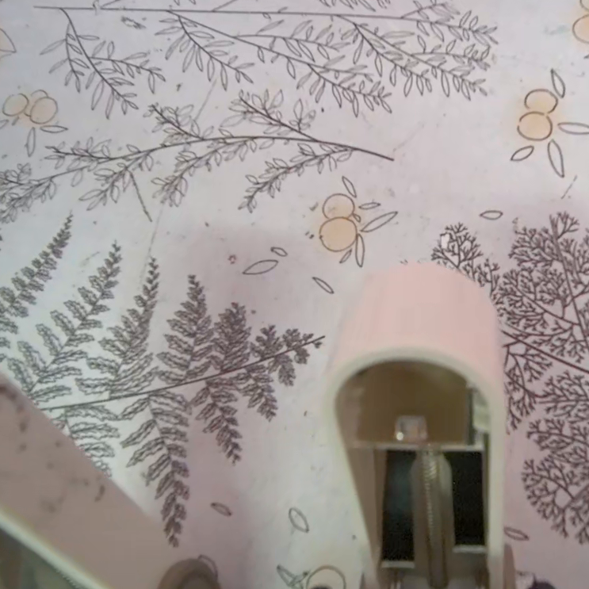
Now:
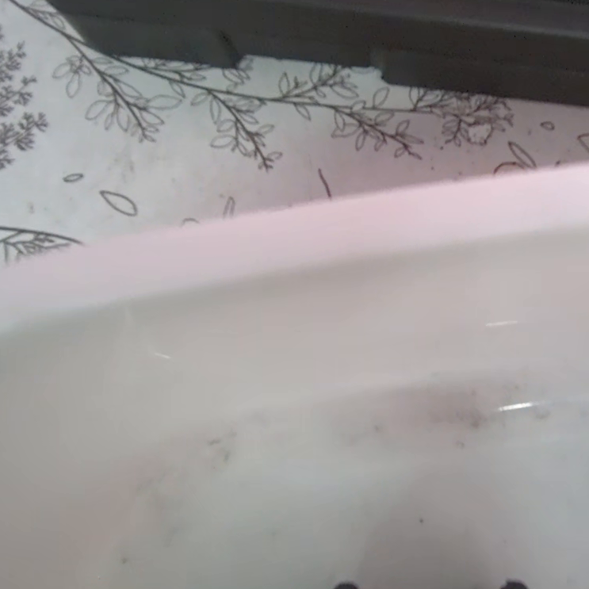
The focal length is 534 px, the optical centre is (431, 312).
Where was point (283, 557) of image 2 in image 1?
out of view
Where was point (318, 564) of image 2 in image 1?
out of view
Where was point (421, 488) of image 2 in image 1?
out of view
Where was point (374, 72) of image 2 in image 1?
out of view
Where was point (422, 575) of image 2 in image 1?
out of view
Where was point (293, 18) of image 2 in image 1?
out of view
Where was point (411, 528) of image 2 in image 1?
out of view
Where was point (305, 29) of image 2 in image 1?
out of view
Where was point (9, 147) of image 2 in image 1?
out of view
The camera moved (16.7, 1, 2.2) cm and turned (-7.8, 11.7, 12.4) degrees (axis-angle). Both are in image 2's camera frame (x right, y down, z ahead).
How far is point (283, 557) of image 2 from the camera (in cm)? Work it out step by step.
Same point in image 1: out of view, so can't triangulate
Depth by eye ≈ 9.8 cm
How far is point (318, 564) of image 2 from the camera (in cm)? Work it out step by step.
Same point in image 1: out of view, so can't triangulate
Depth by eye ≈ 9.8 cm
